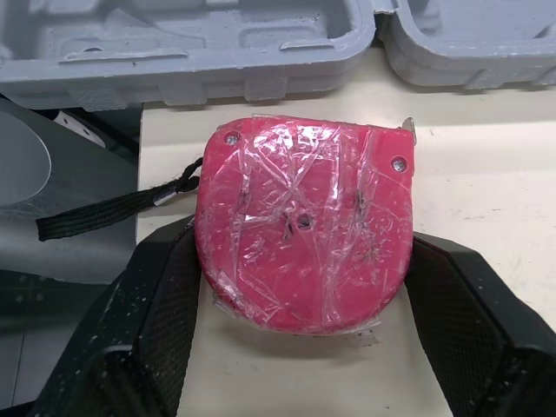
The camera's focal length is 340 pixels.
the pink tape measure observed depth: 8.3 cm.
the pink tape measure - width: 5.5 cm.
